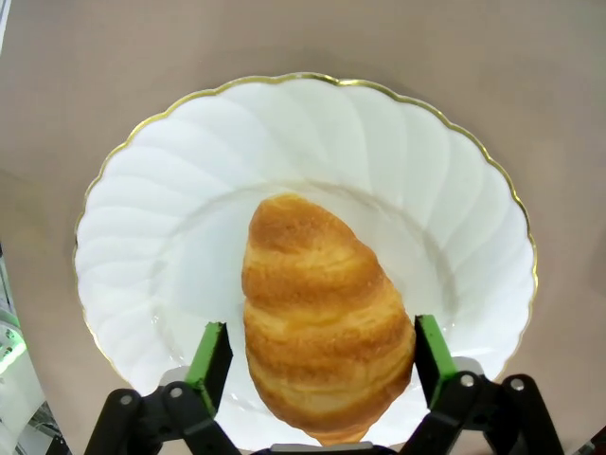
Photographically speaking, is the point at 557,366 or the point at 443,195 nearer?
the point at 443,195

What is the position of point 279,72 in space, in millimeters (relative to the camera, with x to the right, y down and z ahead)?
(-8, -57, 111)

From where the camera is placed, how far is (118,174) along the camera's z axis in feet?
0.377

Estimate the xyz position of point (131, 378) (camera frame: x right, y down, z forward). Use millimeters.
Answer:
(-100, 83, 169)

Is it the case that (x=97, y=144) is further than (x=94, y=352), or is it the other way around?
(x=94, y=352)

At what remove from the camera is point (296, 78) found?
99 mm

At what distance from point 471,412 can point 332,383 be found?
48 millimetres

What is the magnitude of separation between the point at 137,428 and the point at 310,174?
0.103 m

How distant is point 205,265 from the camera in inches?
5.49

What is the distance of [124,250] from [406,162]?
11.9 centimetres

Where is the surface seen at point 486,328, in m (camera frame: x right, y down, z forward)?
(0.087, 0.044, 0.142)

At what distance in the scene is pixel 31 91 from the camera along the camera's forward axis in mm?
113

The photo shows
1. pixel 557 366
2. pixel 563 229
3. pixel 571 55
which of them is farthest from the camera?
pixel 557 366

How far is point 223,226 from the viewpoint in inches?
5.10

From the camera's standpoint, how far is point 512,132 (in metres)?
0.113

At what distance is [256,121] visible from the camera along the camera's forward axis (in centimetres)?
10.7

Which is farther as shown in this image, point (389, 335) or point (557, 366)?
point (557, 366)

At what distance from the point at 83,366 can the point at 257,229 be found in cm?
19.1

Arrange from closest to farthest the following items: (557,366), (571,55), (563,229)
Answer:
1. (571,55)
2. (563,229)
3. (557,366)

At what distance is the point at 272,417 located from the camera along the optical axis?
18.4cm

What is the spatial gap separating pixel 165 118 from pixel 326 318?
8.6 cm

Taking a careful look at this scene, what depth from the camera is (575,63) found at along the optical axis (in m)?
0.096

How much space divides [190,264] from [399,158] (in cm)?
9.3
